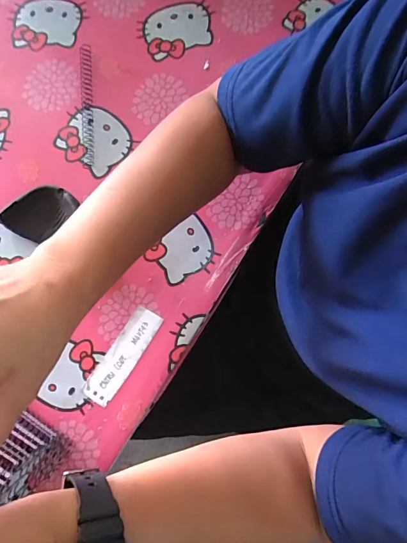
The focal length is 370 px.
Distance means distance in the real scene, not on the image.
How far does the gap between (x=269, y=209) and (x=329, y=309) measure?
15.6 cm

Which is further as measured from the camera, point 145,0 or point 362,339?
point 145,0

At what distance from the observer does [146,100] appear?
1.449 ft

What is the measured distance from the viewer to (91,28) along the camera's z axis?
45.0cm

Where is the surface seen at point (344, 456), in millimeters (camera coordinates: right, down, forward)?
(104, 137, 276)

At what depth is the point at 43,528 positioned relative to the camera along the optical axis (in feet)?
0.668

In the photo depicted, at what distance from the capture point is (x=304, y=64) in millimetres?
244

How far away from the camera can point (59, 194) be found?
0.401m

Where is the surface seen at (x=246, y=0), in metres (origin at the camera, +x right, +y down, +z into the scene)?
(0.053, -0.334, 0.462)

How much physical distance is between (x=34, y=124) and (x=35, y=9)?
0.496 feet

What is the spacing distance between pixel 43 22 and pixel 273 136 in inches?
14.44

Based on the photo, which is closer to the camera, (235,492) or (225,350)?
(235,492)

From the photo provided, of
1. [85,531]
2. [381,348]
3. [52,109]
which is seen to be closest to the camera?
[85,531]

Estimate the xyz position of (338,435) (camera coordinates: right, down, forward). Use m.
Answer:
(0.112, 0.135, 0.309)

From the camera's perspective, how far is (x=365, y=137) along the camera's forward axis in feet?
0.789

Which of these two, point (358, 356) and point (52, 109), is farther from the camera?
point (52, 109)

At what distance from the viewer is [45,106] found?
0.442 metres

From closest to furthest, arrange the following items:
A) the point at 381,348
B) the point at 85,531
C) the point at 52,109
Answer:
the point at 85,531
the point at 381,348
the point at 52,109

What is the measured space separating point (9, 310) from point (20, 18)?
0.440m

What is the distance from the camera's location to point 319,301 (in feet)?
1.040

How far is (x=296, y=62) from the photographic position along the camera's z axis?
0.819 ft

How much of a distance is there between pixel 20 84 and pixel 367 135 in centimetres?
40.4

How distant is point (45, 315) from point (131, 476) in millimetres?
134
